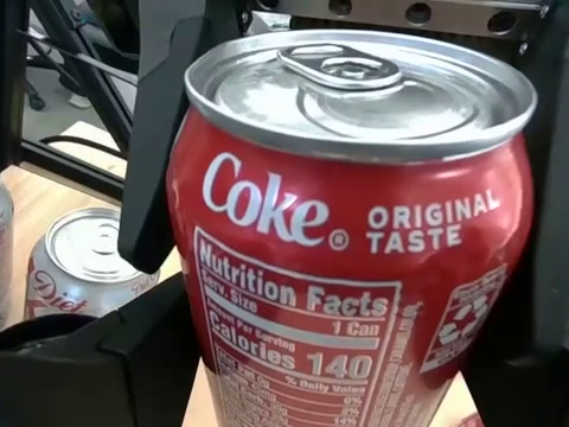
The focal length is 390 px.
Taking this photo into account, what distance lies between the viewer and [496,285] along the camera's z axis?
62mm

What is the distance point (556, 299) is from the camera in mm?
64

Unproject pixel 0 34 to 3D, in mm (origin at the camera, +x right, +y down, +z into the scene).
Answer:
(-205, -129, 276)

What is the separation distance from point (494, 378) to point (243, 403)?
53 millimetres

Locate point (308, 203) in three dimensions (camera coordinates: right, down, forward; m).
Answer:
(0.003, -0.001, 0.054)

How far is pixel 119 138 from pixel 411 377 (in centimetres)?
33.5

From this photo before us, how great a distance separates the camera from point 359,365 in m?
0.07

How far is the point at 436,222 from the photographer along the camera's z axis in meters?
0.05

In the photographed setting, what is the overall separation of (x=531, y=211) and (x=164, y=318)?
6.9 centimetres

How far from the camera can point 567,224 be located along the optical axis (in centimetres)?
6.6

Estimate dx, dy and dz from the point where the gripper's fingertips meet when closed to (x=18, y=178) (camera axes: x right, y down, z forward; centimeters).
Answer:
(-25.1, -5.1, 23.5)

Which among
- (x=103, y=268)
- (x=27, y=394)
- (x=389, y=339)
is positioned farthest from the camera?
(x=103, y=268)

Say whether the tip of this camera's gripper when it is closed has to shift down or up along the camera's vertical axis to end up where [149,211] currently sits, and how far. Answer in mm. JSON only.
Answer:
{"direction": "up", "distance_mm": 20}

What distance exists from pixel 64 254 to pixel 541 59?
0.19 metres

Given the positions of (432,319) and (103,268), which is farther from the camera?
(103,268)

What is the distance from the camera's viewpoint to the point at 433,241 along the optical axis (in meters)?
0.06

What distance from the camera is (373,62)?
0.07 m

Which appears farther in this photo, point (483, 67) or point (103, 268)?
point (103, 268)

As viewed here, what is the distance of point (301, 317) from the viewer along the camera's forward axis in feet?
0.20

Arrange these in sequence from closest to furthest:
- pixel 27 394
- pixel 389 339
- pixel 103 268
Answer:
pixel 27 394, pixel 389 339, pixel 103 268

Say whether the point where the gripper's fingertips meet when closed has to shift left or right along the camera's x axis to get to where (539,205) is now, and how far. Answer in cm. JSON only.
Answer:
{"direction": "right", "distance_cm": 3.4}

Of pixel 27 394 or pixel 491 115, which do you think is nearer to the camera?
pixel 27 394

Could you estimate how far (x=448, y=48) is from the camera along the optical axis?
7.7 centimetres

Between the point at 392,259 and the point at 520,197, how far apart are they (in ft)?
0.08

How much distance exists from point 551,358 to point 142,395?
0.07 meters

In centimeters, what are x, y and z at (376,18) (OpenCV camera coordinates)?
(2.3, -4.8, 9.4)

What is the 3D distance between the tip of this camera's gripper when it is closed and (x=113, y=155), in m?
0.38
